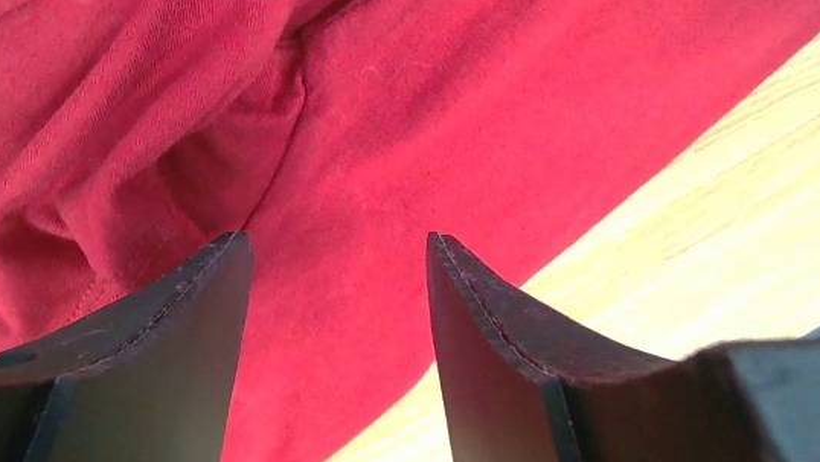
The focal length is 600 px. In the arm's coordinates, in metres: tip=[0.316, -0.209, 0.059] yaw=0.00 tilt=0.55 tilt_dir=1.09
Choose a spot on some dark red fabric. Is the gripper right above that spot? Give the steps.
Dark red fabric: pixel (342, 32)
Going straight down, the gripper lands at: (305, 180)
Error right in the image ~ 0.011 m
Error up in the image ~ 0.046 m
Image right, in the arm's axes = (cos(yaw), sin(yaw)) = (cos(0.00), sin(0.00)) = (1.000, 0.000)
Image up, in the arm's axes = (-sin(yaw), cos(yaw)) = (0.000, 1.000)
Move = error right * image right + error up * image up = 0.011 * (1.000, 0.000) + 0.046 * (0.000, 1.000) = (0.011, 0.046) m
Target = tip + move = (0.316, -0.209) + (0.011, 0.046) = (0.327, -0.163) m
Distance to move = sqrt(0.011**2 + 0.046**2) = 0.047 m
Lined up (within 0.02 m)? 0.047 >= 0.02, so no
